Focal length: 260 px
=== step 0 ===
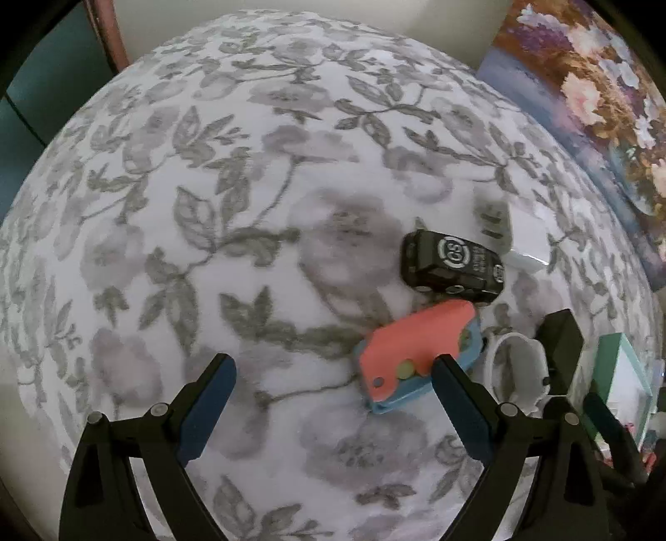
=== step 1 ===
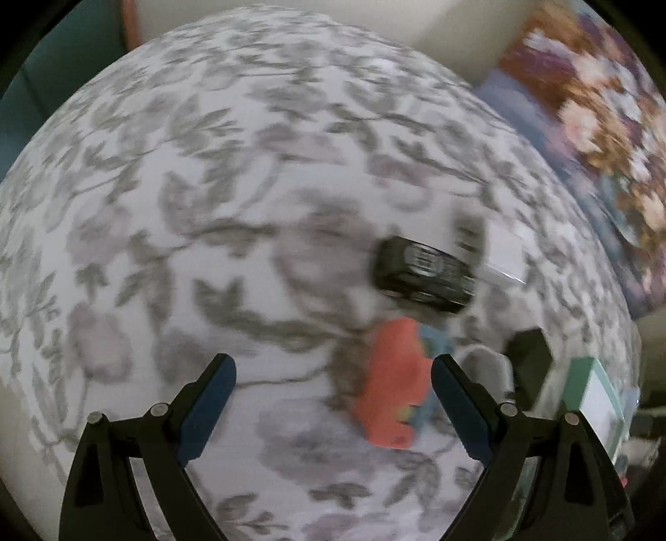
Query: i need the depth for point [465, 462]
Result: Approximately 13.2 cm
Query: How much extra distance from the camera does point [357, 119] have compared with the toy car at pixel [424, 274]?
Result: Approximately 5.4 cm
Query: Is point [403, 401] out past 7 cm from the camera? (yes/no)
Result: Yes
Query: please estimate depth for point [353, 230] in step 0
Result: Approximately 14.7 cm
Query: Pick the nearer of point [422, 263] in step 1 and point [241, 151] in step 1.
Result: Point [422, 263] in step 1
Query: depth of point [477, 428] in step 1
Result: Approximately 6.5 cm
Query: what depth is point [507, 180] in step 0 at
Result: Approximately 17.5 cm
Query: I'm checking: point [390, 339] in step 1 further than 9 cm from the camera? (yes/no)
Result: Yes
